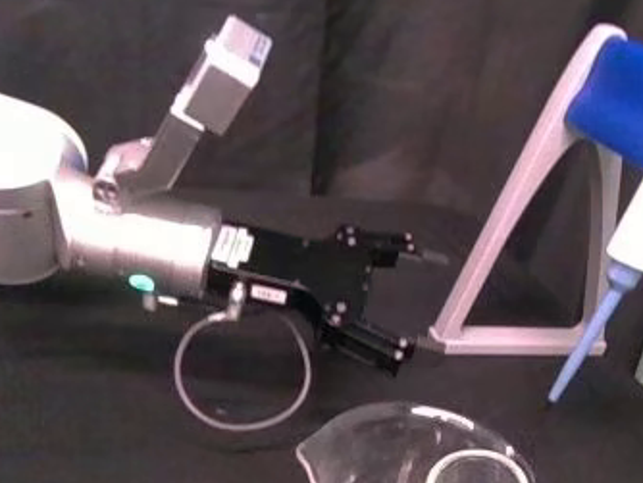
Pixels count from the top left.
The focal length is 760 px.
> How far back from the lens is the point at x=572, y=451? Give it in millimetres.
529 millimetres
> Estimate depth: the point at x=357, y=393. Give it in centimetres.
55.6 centimetres
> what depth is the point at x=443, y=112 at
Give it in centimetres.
92.7 centimetres
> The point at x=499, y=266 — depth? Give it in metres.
0.810 metres
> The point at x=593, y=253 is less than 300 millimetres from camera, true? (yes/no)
no
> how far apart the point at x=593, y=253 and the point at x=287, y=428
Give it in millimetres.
306 millimetres
